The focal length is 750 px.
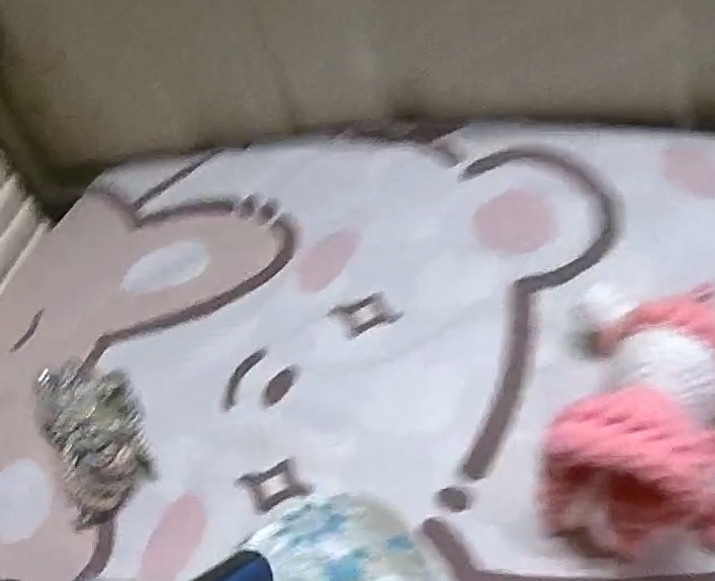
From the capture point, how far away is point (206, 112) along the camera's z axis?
1.660ft

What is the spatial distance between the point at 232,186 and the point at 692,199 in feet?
0.905

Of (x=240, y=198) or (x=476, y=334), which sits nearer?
(x=476, y=334)

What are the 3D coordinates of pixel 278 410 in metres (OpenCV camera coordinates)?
(-0.036, 0.053, 0.337)

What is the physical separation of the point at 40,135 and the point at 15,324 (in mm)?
185

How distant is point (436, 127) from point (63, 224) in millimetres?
278

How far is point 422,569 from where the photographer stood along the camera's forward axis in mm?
257

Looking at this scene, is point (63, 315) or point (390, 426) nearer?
point (390, 426)

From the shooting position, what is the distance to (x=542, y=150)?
40.0 centimetres

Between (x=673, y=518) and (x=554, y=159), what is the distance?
8.82 inches

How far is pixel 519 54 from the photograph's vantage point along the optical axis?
39.7cm

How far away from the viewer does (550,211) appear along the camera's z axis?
37.0cm

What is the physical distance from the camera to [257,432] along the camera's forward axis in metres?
0.332

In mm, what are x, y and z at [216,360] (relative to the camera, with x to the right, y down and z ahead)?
(-71, 34, 370)

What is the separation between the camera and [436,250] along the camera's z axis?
0.375 meters

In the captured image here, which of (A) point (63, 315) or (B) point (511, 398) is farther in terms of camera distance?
(A) point (63, 315)

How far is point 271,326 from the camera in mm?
375

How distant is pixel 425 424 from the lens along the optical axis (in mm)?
309

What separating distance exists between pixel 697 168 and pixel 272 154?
0.854 feet

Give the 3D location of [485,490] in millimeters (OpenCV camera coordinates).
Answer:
(49, 78, 282)
